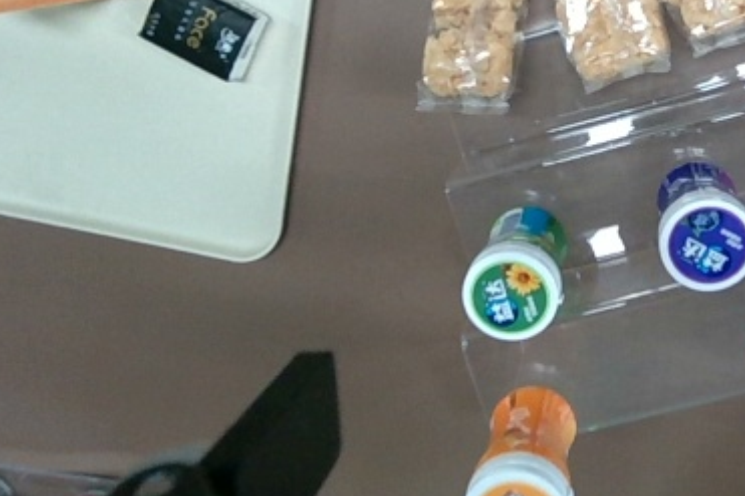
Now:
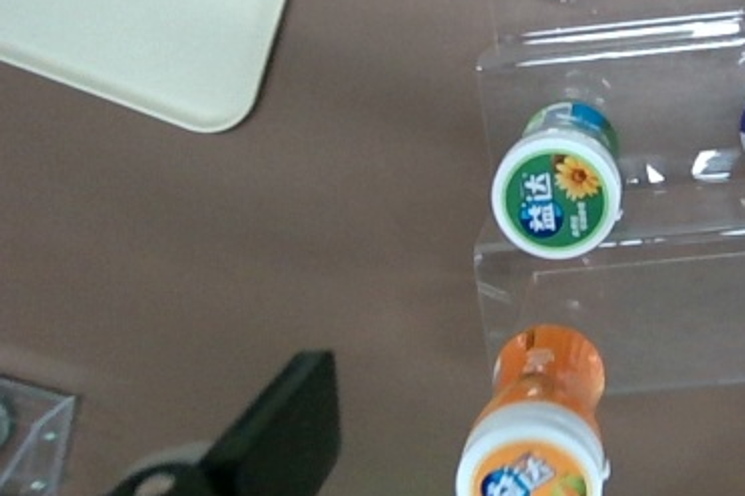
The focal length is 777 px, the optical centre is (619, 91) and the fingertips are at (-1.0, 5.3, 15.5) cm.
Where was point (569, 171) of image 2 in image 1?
[516, 274]
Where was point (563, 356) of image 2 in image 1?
[537, 411]
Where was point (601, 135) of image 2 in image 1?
[545, 235]
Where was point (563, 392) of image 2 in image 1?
[536, 441]
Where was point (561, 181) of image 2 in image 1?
[511, 283]
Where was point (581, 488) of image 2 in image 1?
out of view
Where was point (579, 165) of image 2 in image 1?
[522, 269]
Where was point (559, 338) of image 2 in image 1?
[534, 397]
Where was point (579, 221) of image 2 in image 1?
[530, 310]
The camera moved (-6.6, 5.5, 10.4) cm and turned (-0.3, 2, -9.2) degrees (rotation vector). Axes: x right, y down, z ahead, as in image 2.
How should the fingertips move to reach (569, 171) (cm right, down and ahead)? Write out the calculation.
Same point in image 1: (516, 274)
Lens distortion: small
Corrected for the turn = (516, 274) rotated by (0.3, -2, 9.2) degrees = (461, 250)
Parallax in x = 461 - 569 = -108 px
Pixels from centre = 461 - 619 = -158 px
Depth = (focal length × move right - pixels from centre × move ahead) / parallax = (777 × (-6.6) - (-158) × 10.4) / (-108) = (-5128.2 - (-1643.2)) / (-108) = -3485 / (-108) = 32.3 cm
Right of the camera = (x - centre x) × depth / focal length = (569 - 619) × 32.3 / 777 = -2.1 cm
Down from the camera = (y - centre y) × depth / focal length = (171 - 91) × 32.3 / 777 = 3.3 cm
From the fingertips = (right, down, depth) - fingertips = (-2.1, 3.3, 32.3) - (-1.0, 5.3, 15.5) = (-1.1, -2.0, 16.8) cm
Is that point where the fingertips would close? no
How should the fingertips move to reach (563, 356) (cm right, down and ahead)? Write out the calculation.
Same point in image 1: (537, 411)
Lens distortion: small
Corrected for the turn = (537, 411) rotated by (0.3, -2, 9.2) degrees = (460, 389)
Parallax in x = 460 - 563 = -103 px
Pixels from centre = 460 - 619 = -159 px
Depth = (focal length × move right - pixels from centre × move ahead) / parallax = (777 × (-6.6) - (-159) × 10.4) / (-103) = (-5128.2 - (-1653.6)) / (-103) = -3474.6 / (-103) = 33.7 cm
Right of the camera = (x - centre x) × depth / focal length = (563 - 619) × 33.7 / 777 = -2.4 cm
Down from the camera = (y - centre y) × depth / focal length = (356 - 91) × 33.7 / 777 = 11.5 cm
From the fingertips = (right, down, depth) - fingertips = (-2.4, 11.5, 33.7) - (-1.0, 5.3, 15.5) = (-1.4, 6.2, 18.2) cm
Is that point where the fingertips would close? no
